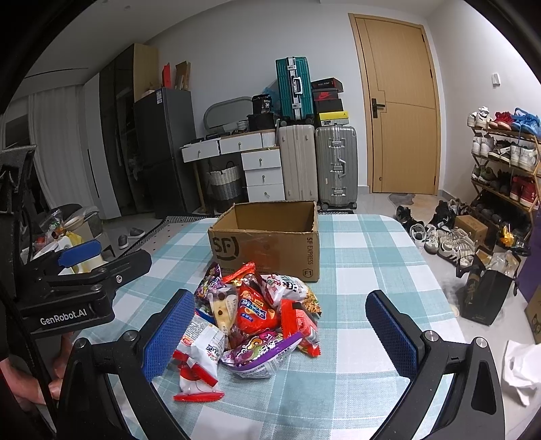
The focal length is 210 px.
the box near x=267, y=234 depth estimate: 38 cm
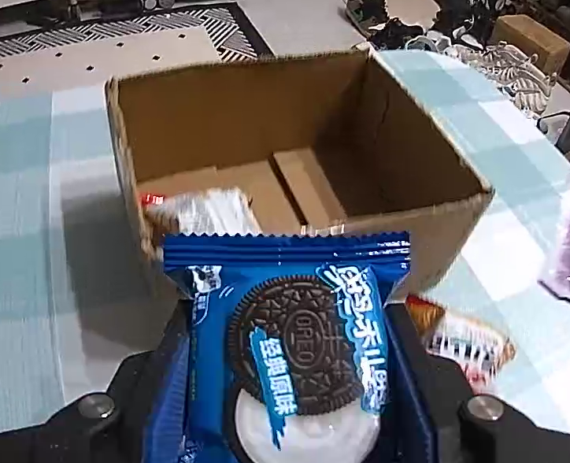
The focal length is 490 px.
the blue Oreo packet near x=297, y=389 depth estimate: 9 cm
